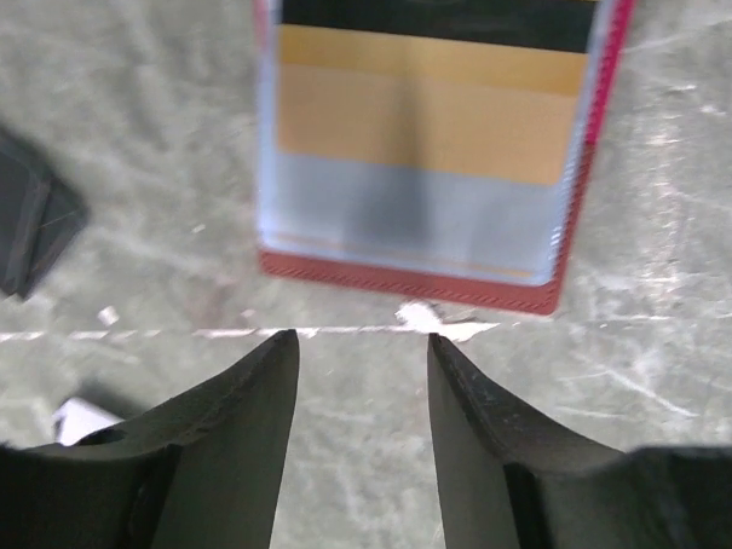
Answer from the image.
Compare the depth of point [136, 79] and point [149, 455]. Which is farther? point [136, 79]
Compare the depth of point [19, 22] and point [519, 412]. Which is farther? point [19, 22]
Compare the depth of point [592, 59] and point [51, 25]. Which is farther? point [51, 25]
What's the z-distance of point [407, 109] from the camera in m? 0.151 m
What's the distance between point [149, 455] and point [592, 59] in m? 0.143 m
